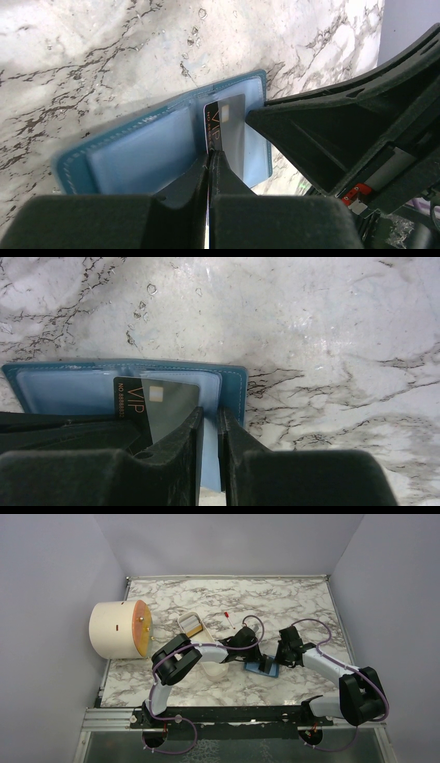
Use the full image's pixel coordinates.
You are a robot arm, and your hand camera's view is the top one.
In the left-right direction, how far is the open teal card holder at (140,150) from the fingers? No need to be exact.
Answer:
Roughly 4 cm to the left for the open teal card holder at (140,150).
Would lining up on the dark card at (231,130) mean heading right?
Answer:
Yep
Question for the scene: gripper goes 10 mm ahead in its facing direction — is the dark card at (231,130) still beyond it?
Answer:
Yep
